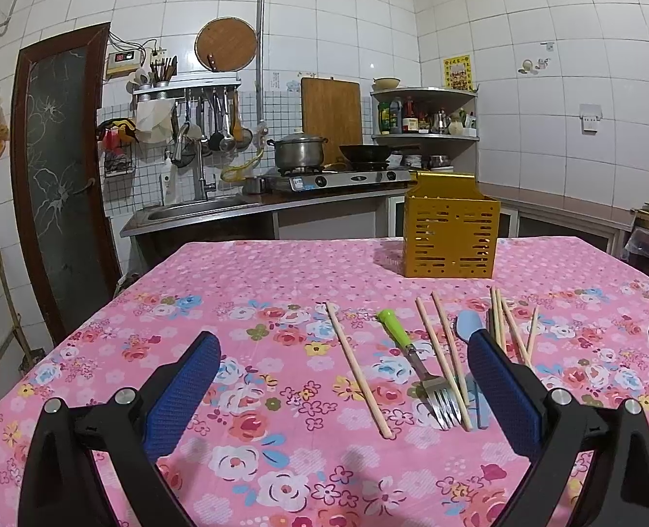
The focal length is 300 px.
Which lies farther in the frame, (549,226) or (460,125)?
(460,125)

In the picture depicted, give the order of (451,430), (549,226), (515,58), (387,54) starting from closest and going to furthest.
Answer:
(451,430) → (549,226) → (515,58) → (387,54)

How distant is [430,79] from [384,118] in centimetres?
60.7

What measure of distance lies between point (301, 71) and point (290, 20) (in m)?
0.38

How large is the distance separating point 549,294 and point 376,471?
1.251 feet

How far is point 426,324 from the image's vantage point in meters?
0.34

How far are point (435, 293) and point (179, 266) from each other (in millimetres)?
464

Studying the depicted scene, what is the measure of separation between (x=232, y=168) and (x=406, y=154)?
3.972 feet

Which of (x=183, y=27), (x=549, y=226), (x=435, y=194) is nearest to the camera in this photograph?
(x=435, y=194)

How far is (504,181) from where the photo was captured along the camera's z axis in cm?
167.8

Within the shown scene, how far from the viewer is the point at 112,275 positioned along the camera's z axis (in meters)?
1.40

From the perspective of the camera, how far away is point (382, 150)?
5.119 ft

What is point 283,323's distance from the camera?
35.5 centimetres

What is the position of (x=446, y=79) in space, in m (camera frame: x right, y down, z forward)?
(0.905, -1.384, 1.815)

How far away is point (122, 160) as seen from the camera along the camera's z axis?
1137mm

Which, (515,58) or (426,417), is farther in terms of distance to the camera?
(515,58)

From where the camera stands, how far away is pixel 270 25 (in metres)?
1.39

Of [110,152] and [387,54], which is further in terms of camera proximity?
[387,54]

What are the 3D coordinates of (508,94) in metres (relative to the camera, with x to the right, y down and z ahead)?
(1.172, -1.086, 1.443)

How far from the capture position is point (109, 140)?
1.14m

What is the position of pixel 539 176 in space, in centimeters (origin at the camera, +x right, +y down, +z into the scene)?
(131.2, -52.4, 144.4)

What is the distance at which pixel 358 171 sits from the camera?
151.4 centimetres

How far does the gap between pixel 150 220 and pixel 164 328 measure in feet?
2.97
